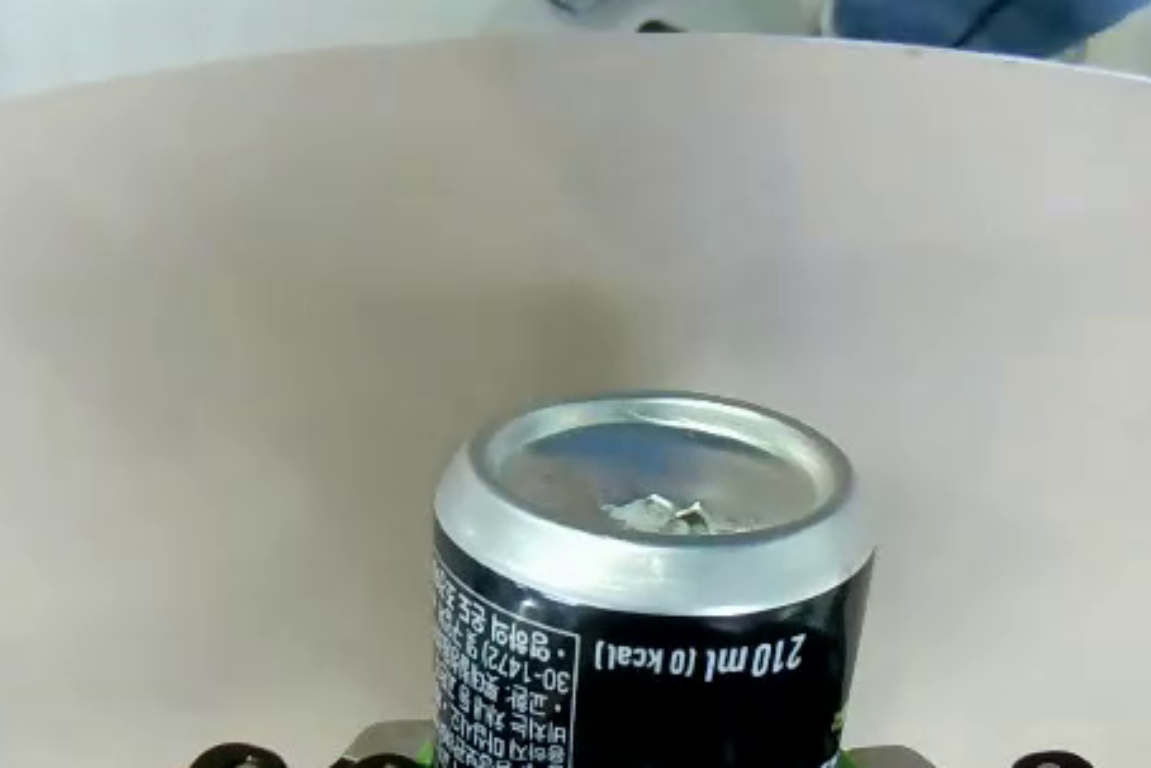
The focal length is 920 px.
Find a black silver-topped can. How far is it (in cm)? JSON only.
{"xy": [655, 558], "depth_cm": 8.9}
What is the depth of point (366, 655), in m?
0.177
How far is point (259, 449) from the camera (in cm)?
15.8
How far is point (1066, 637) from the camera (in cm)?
18.9
